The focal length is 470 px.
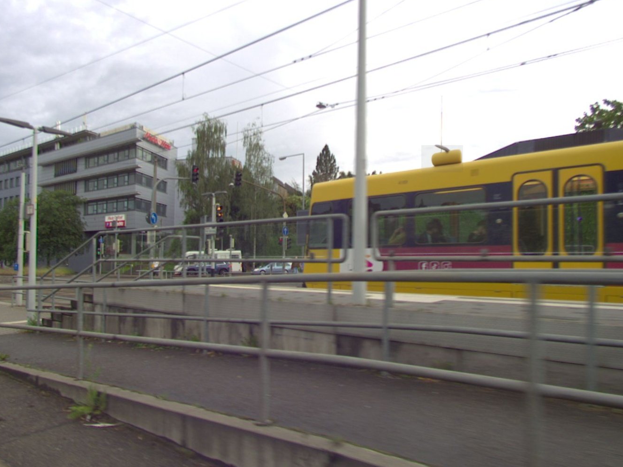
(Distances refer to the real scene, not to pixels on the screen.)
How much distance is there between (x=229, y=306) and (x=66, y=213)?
191 feet

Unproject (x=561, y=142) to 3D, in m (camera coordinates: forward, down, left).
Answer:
(9.22, -1.63, -4.58)

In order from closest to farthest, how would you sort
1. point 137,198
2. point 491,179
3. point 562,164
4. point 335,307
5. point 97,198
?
point 335,307 → point 562,164 → point 491,179 → point 137,198 → point 97,198

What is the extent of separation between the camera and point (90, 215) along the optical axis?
68.5 m

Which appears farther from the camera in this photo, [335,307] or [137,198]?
[137,198]

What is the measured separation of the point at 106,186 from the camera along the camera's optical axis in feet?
218

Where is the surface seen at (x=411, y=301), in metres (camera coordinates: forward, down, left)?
(5.18, 0.72, -1.07)

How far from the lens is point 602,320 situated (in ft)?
11.1

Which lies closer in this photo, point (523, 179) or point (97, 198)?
point (523, 179)

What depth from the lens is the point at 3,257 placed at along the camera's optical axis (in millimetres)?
54211

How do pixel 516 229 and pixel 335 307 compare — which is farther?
pixel 516 229

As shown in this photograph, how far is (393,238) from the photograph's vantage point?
10.8 m

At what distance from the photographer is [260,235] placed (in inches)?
2240

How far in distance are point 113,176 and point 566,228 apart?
217 feet

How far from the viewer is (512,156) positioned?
9.40 metres

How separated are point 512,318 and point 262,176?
52.7 metres

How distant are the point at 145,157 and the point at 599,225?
64.6 m

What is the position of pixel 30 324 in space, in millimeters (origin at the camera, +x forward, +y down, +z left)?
(8699, 1748, 5532)

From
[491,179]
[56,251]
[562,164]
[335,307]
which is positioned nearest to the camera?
[335,307]

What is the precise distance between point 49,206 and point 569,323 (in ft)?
199

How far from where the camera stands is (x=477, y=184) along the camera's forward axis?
9741 mm

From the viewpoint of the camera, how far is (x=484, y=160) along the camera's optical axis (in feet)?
31.7

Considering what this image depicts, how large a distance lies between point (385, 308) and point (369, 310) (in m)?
0.19
